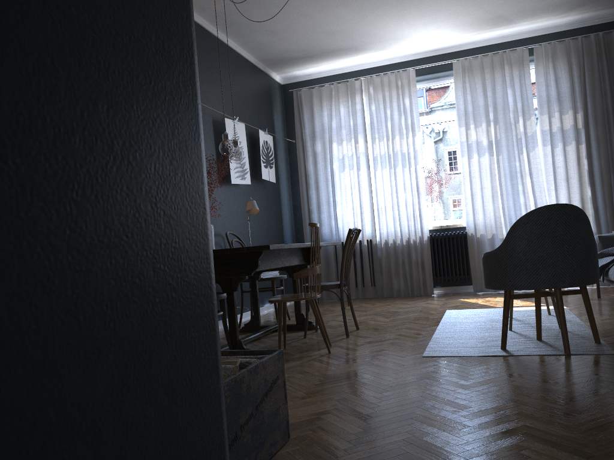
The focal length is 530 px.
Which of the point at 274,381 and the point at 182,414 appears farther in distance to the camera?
the point at 274,381

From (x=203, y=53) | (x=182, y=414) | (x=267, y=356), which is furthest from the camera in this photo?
(x=203, y=53)

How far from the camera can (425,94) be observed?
22.4ft

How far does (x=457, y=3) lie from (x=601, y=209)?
8.91 ft

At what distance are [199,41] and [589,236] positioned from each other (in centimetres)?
389

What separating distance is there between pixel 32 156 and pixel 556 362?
8.64 ft

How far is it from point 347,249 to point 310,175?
3079mm

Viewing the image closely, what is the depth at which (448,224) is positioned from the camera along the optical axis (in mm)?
6726

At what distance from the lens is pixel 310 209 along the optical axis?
696cm

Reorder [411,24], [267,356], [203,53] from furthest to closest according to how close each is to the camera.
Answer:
[411,24], [203,53], [267,356]

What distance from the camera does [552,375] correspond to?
2467 millimetres

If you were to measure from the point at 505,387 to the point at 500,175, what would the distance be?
427 centimetres

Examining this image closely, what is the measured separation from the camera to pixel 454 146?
6.71m

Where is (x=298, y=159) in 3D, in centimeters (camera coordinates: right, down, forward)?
(-11, -104, 695)

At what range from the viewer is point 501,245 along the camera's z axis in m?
3.00

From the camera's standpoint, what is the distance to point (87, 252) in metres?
0.92

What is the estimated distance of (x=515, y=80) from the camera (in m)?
6.14

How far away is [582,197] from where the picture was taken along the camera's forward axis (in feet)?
19.3

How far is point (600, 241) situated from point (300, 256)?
9.04 ft

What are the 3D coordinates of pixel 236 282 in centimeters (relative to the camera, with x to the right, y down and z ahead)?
(-45, 28, 337)

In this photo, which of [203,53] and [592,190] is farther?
[592,190]

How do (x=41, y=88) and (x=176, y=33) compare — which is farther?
(x=176, y=33)

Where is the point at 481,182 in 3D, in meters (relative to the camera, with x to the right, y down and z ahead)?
(2.04, -0.65, 6.21)
